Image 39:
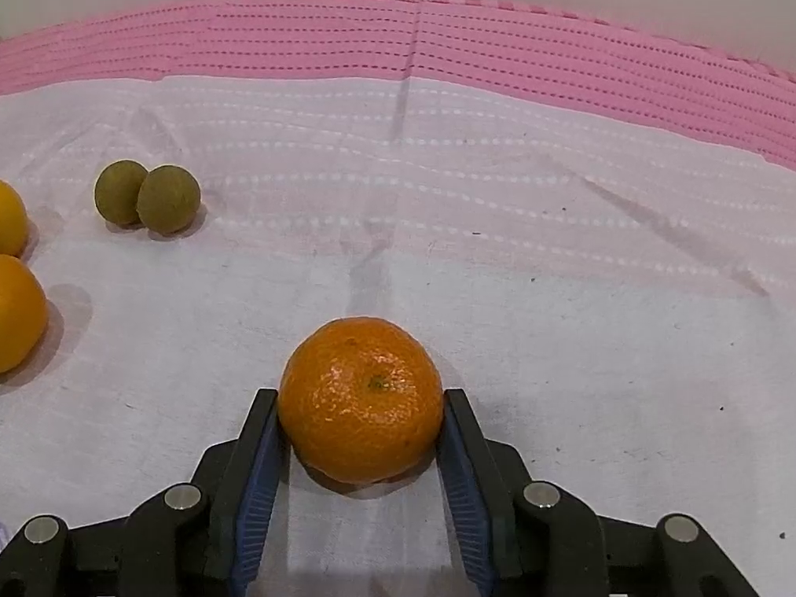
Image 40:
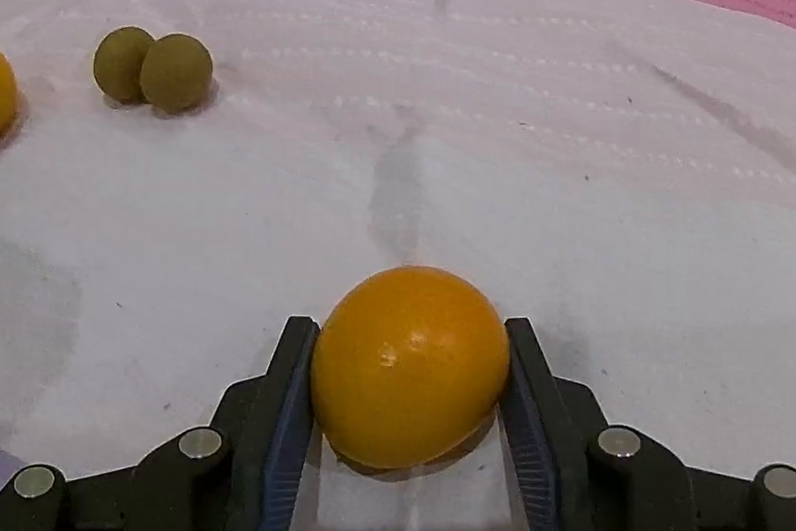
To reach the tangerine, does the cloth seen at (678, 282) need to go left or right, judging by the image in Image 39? Left.
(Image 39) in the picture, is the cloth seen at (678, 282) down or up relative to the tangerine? Up.
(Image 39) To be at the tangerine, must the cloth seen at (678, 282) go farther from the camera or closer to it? Closer.
